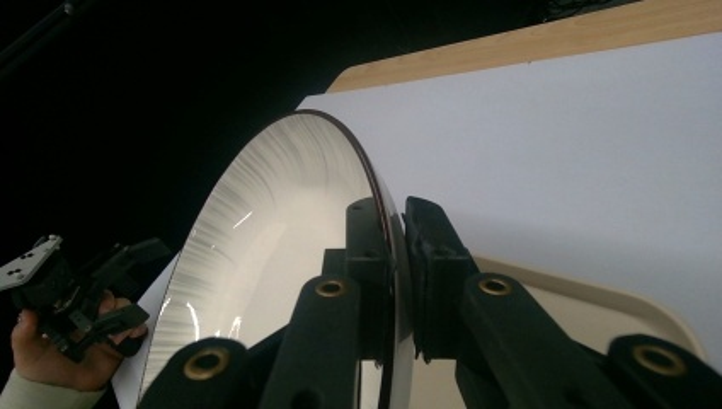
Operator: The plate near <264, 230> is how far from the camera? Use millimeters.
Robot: 193 mm.
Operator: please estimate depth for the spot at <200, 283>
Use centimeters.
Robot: The camera is 20.0 cm from the spot at <200, 283>.
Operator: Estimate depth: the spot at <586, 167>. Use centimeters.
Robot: About 25.9 cm from the camera.
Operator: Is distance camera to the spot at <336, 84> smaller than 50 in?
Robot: yes
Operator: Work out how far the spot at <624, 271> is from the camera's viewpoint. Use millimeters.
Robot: Somewhere near 206 mm.
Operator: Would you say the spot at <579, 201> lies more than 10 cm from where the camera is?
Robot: yes
